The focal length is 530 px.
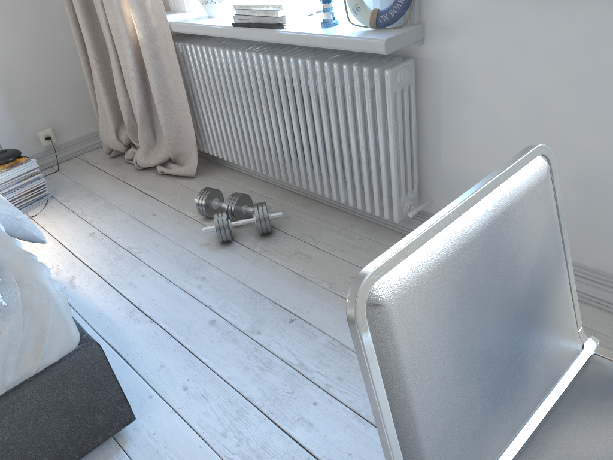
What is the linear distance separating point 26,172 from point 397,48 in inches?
78.2

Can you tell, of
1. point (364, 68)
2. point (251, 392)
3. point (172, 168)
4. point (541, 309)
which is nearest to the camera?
point (541, 309)

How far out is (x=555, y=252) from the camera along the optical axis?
77 cm

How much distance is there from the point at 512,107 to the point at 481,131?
0.13 metres

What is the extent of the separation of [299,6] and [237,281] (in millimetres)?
992

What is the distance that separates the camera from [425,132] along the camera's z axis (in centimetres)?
178

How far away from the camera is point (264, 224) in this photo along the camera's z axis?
6.85 feet

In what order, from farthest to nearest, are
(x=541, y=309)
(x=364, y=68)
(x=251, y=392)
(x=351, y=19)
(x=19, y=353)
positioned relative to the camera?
(x=351, y=19)
(x=364, y=68)
(x=251, y=392)
(x=19, y=353)
(x=541, y=309)

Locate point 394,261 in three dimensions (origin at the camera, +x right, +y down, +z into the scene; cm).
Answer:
(9, 2, 56)

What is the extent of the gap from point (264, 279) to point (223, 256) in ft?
0.81

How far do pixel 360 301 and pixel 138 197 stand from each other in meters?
2.28

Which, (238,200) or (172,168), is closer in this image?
(238,200)

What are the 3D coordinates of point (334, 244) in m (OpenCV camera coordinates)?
(0.11, 0.02, 2.02)

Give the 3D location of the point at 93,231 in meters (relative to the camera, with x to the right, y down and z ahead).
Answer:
(-0.96, -0.04, 2.38)

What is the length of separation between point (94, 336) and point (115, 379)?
0.51 m

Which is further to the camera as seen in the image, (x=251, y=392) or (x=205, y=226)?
(x=205, y=226)

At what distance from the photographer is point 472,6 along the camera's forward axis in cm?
146

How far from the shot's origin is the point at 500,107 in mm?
1540

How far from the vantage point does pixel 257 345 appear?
5.32 feet

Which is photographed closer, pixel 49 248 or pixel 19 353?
pixel 19 353

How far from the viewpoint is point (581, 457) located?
710mm

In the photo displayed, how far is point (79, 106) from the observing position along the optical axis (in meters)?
3.18

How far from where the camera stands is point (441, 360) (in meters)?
0.62
